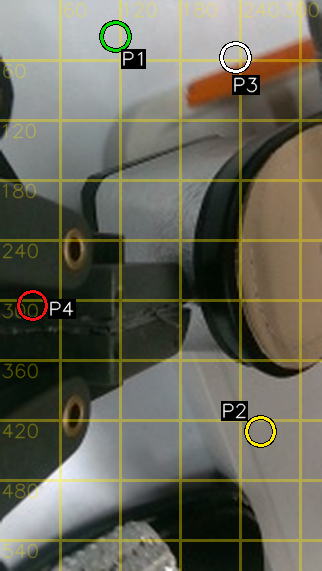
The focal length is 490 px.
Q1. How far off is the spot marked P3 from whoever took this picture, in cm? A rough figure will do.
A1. 17cm

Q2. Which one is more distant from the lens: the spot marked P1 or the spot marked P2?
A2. the spot marked P2

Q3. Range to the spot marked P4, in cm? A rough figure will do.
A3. 8cm

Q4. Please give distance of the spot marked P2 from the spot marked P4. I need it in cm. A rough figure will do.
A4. 12cm

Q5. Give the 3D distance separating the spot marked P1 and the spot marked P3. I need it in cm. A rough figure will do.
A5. 5cm

